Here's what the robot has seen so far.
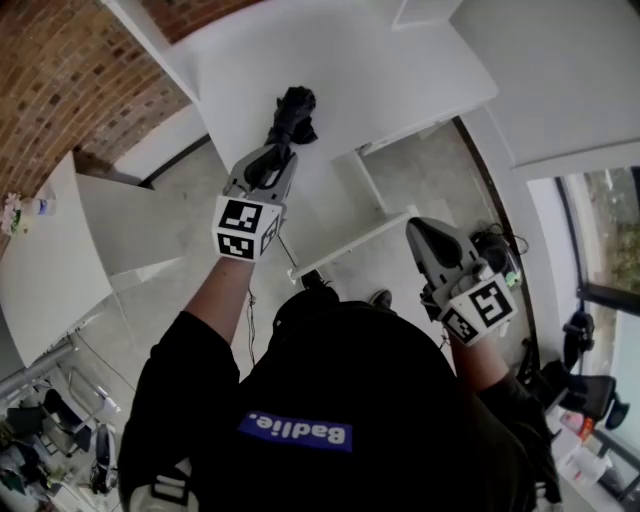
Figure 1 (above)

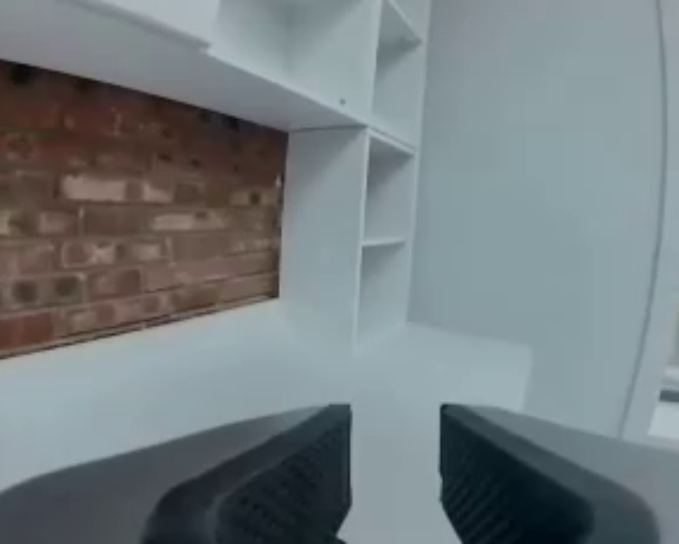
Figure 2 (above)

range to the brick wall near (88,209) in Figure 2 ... 22.4 in
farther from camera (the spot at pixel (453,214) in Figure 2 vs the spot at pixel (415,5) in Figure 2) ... the spot at pixel (453,214) in Figure 2
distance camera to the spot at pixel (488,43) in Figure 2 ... 41.2 in
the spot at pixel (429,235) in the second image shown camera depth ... 49.3 in
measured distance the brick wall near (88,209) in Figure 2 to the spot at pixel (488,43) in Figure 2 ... 50.8 in
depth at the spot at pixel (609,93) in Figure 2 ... 33.9 in
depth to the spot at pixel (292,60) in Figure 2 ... 30.4 in
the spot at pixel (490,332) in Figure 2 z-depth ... 46.1 in
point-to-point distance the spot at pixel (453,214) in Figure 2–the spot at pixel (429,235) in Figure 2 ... 4.6 in
